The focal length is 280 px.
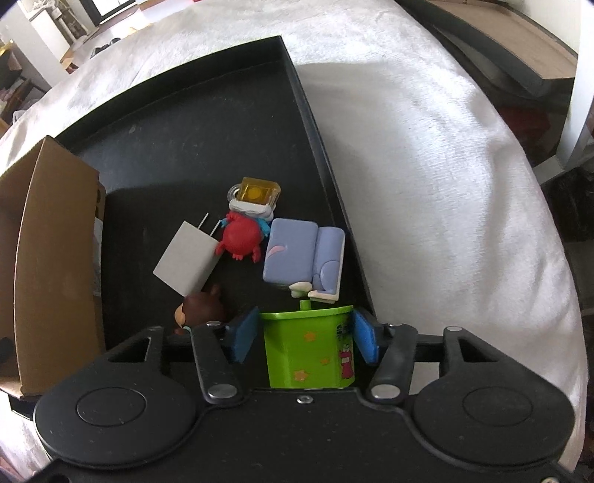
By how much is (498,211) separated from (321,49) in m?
0.25

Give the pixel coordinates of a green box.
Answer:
(308, 349)

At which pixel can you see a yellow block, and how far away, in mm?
(258, 191), 179 mm

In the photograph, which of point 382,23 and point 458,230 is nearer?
point 458,230

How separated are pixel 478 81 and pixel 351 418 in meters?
0.40

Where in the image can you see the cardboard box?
(55, 260)

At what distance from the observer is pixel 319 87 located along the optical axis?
0.753 ft

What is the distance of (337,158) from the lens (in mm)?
197

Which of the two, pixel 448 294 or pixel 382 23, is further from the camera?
pixel 382 23

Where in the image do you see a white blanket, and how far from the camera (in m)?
[426,185], 0.180 m

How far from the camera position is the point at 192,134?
223 millimetres

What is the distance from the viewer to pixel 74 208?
15.0 centimetres

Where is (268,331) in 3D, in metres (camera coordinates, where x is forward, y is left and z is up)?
(0.121, 0.016, -0.039)

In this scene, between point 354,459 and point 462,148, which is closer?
point 354,459

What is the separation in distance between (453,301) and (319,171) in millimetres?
131

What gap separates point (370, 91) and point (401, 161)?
0.276ft

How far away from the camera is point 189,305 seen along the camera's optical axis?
155mm

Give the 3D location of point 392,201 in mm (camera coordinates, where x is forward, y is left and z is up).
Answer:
(180, -61, 30)

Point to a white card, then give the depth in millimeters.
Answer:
(186,260), 172 millimeters

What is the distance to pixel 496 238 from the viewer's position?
0.536 feet

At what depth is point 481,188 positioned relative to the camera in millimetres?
171

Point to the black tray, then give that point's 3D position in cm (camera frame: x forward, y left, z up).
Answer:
(223, 129), at (22.0, 7.0, 10.1)

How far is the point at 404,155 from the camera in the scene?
0.19 meters
